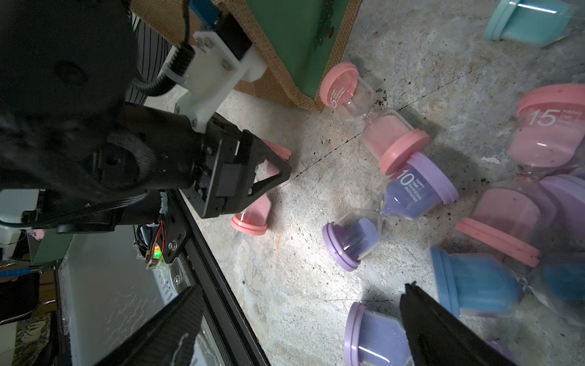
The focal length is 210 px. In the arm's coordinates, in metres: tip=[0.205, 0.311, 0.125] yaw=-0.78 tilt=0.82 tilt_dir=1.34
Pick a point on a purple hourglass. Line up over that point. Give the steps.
Purple hourglass: at (372, 335)
Where the gripper would land: (351, 267)
Gap right in the image ≈ 0.014 m
Gap up in the image ≈ -0.047 m
Image right, in the arm's axes = (cos(yaw), sin(yaw)) = (cos(-0.78), sin(-0.78)) = (0.711, -0.703)
Image up, in the arm's axes = (-sin(yaw), cos(yaw)) = (0.703, 0.711)
Move = gap right × image right + gap up × image up = 0.014 × (0.711, -0.703) + (-0.047) × (0.703, 0.711) = (-0.023, -0.043) m
Goal = tip + move = (0.205, 0.311) + (-0.023, -0.043) = (0.182, 0.268) m
Length of the move = √((-0.023)² + (-0.043)²) = 0.049 m
Already lined up (within 0.02 m)? 0.049 ≥ 0.02, so no
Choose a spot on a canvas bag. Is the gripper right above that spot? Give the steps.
Canvas bag: at (285, 48)
Where the gripper would land: (351, 267)
Gap right in the image ≈ -0.037 m
Gap up in the image ≈ 0.175 m
Image right, in the arm's axes = (cos(yaw), sin(yaw)) = (cos(-0.78), sin(-0.78)) = (0.711, -0.703)
Image up, in the arm's axes = (-sin(yaw), cos(yaw)) = (0.703, 0.711)
Move = gap right × image right + gap up × image up = -0.037 × (0.711, -0.703) + 0.175 × (0.703, 0.711) = (0.097, 0.150) m
Goal = tip + move = (0.205, 0.311) + (0.097, 0.150) = (0.302, 0.461) m
Length of the move = √(0.097² + 0.150²) = 0.179 m
Lined up (within 0.02 m)? 0.179 ≥ 0.02, so no
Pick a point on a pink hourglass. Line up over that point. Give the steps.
Pink hourglass: at (253, 218)
Where the gripper would land: (351, 267)
Gap right in the image ≈ -0.116 m
Gap up in the image ≈ 0.040 m
Image right, in the arm's axes = (cos(yaw), sin(yaw)) = (cos(-0.78), sin(-0.78)) = (0.711, -0.703)
Image up, in the arm's axes = (-sin(yaw), cos(yaw)) = (0.703, 0.711)
Move = gap right × image right + gap up × image up = -0.116 × (0.711, -0.703) + 0.040 × (0.703, 0.711) = (-0.054, 0.110) m
Goal = tip + move = (0.205, 0.311) + (-0.054, 0.110) = (0.151, 0.421) m
Length of the move = √((-0.054)² + 0.110²) = 0.123 m
Already lined up (within 0.02 m)? 0.123 ≥ 0.02, so no
